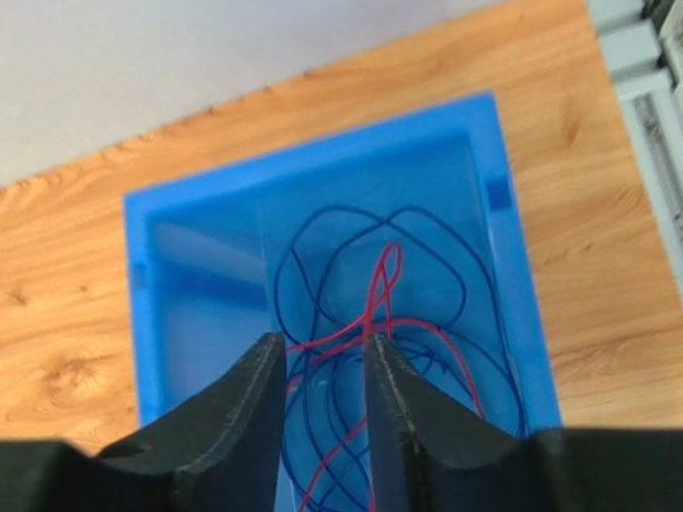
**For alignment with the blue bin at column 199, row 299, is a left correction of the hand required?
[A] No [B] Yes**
[B] Yes

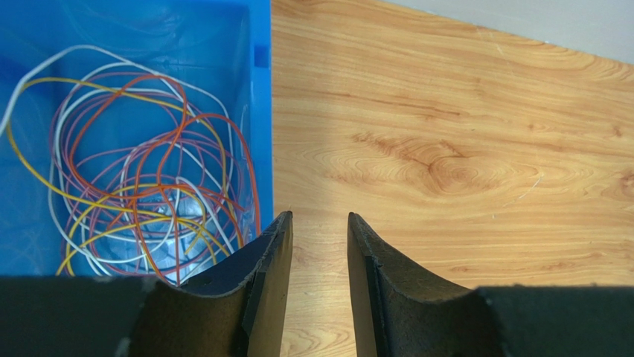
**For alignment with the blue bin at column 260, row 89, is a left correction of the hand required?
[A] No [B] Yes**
[B] Yes

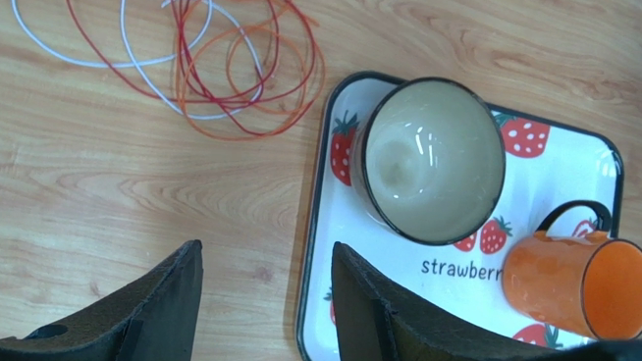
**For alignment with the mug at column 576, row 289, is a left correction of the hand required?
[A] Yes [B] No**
[B] No

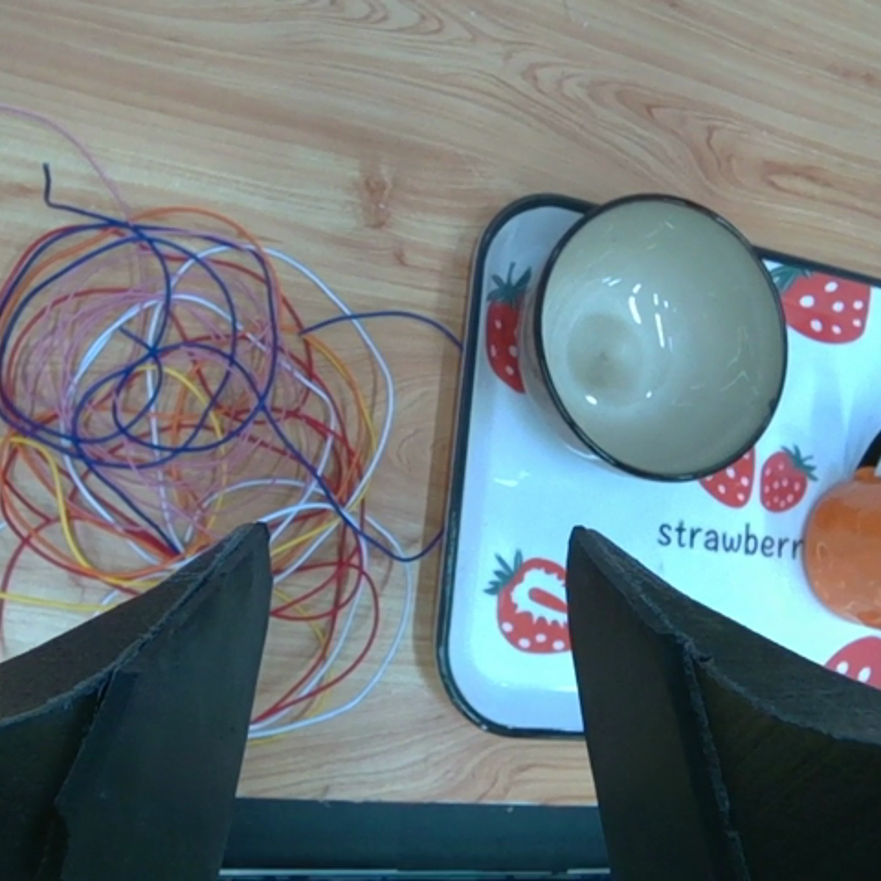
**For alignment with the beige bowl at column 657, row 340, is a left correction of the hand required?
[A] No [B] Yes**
[A] No

